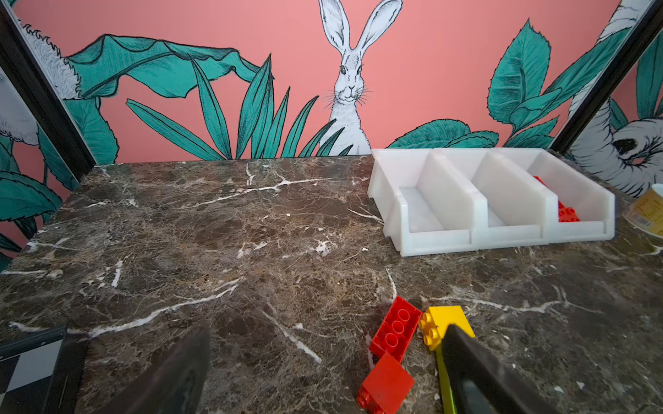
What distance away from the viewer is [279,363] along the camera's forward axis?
246 mm

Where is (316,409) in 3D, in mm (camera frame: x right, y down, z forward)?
(-15, 175, 224)

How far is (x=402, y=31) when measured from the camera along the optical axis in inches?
18.01

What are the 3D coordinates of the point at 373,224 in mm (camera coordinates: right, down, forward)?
(69, 27, 403)

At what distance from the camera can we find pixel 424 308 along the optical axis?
30.7cm

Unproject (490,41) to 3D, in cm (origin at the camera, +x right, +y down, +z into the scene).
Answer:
(33.4, -32.7, 50.7)

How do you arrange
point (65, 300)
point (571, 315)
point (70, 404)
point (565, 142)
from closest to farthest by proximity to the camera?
point (70, 404) < point (65, 300) < point (571, 315) < point (565, 142)

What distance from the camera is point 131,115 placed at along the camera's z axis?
1.428 feet

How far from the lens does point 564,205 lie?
1.440ft

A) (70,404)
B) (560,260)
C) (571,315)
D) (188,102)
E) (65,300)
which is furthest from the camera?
(188,102)

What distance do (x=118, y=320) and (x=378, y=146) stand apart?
0.555m

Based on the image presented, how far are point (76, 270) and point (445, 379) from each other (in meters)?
0.444

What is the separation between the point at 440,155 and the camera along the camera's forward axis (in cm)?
42.4

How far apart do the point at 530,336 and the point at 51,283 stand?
1.889 ft

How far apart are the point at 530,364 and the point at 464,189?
205 mm

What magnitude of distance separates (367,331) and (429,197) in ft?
0.845

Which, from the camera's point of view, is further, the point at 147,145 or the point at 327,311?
the point at 147,145

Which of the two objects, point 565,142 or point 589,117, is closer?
point 589,117

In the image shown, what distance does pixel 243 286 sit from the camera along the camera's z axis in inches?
11.85

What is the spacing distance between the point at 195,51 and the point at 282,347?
456 mm

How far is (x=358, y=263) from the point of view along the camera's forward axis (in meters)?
0.344

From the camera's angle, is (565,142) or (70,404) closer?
(70,404)

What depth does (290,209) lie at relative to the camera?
0.409 meters
